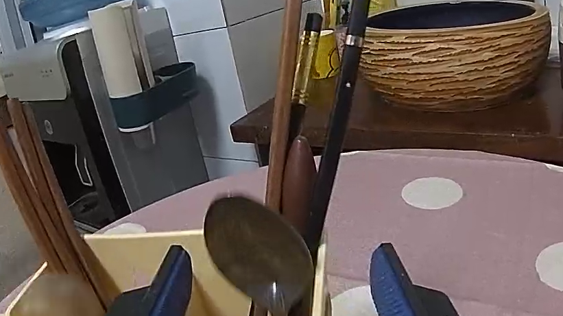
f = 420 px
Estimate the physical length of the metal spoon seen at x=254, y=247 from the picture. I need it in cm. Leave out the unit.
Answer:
4.7
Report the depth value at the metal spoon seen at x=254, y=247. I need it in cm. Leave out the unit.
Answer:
14.2
